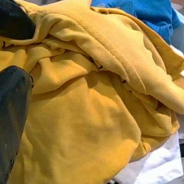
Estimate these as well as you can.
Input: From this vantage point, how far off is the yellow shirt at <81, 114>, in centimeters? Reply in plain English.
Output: In camera coordinates, the yellow shirt at <81, 114> has a depth of 21.6 cm.
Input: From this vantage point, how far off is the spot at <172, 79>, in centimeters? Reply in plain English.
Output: In camera coordinates, the spot at <172, 79> has a depth of 32.7 cm.
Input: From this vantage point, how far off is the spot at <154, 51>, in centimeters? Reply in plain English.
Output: In camera coordinates, the spot at <154, 51> has a depth of 29.1 cm.
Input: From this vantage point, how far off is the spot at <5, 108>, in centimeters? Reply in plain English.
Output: In camera coordinates, the spot at <5, 108> has a depth of 7.2 cm.
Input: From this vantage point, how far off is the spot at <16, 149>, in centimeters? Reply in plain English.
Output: In camera coordinates, the spot at <16, 149> has a depth of 9.1 cm.
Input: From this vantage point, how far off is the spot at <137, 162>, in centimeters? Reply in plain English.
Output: In camera coordinates, the spot at <137, 162> has a depth of 26.9 cm.
